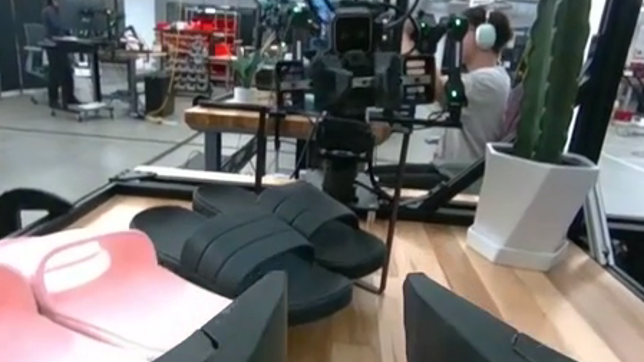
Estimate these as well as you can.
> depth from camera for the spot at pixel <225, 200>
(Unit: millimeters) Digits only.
538
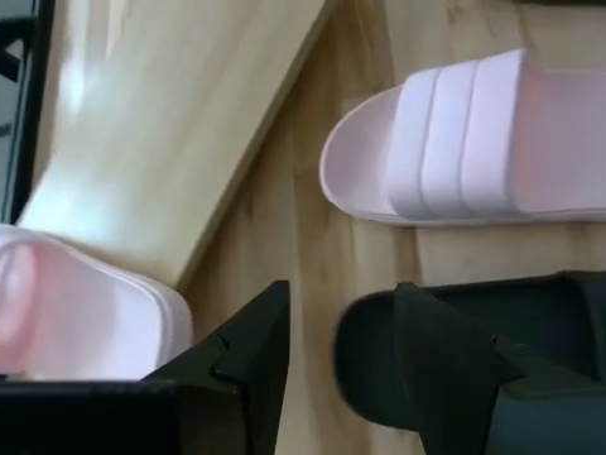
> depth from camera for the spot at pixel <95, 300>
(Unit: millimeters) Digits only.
324
